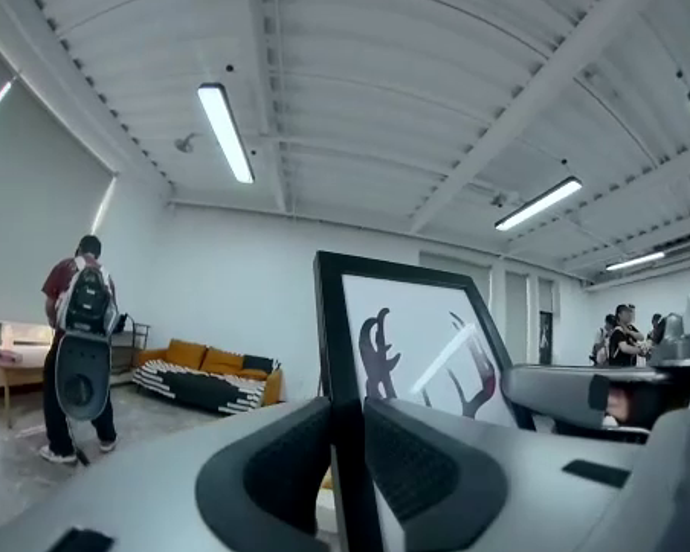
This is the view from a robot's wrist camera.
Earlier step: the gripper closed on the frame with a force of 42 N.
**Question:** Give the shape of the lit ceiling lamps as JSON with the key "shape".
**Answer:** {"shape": "long, thin rectangle"}

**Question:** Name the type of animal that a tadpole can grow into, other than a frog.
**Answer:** A toad

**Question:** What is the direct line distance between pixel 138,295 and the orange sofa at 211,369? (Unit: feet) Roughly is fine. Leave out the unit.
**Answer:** 6

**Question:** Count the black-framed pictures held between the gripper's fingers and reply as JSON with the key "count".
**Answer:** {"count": 1}

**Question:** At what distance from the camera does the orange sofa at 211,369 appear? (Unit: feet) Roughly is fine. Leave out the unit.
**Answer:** 8

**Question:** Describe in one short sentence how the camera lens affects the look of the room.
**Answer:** The wide-angle lens makes the room look curved and distorted.

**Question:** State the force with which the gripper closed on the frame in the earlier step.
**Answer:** 42 N

